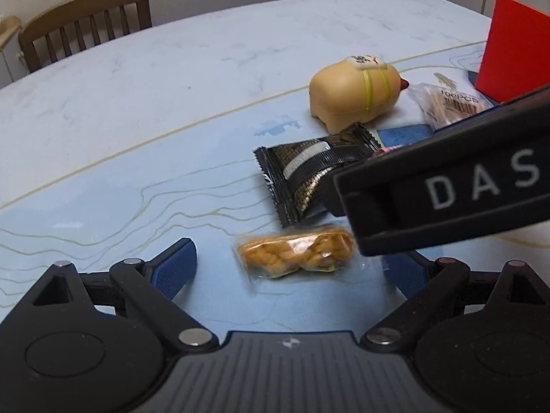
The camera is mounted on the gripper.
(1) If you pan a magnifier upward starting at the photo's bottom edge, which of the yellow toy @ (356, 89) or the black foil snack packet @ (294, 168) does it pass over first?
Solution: the black foil snack packet
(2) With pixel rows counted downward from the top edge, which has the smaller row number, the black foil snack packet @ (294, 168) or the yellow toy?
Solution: the yellow toy
